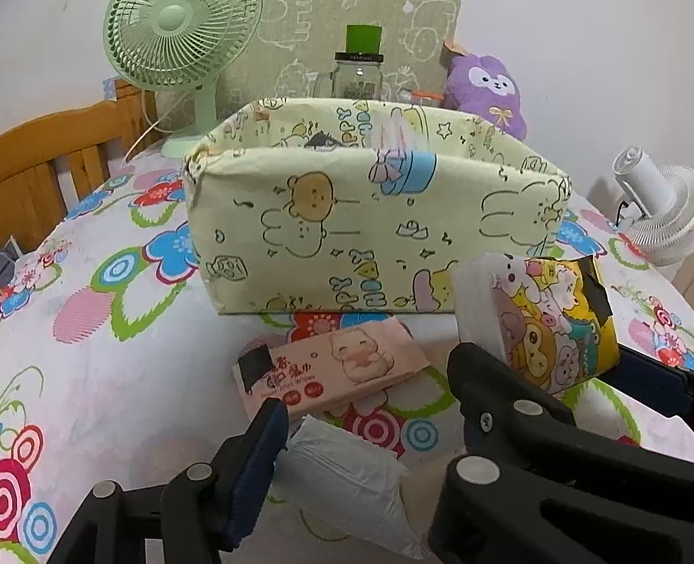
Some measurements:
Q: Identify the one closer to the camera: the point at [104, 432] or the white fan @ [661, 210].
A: It's the point at [104, 432].
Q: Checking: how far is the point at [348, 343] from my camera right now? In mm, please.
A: The point at [348, 343] sits about 173 mm away.
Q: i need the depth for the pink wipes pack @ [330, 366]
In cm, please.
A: Estimated at 16.1 cm.
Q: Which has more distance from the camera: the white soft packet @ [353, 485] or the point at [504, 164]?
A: It's the point at [504, 164].
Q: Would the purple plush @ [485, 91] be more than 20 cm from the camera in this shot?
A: Yes.
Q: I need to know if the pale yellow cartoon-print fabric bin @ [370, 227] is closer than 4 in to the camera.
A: No.
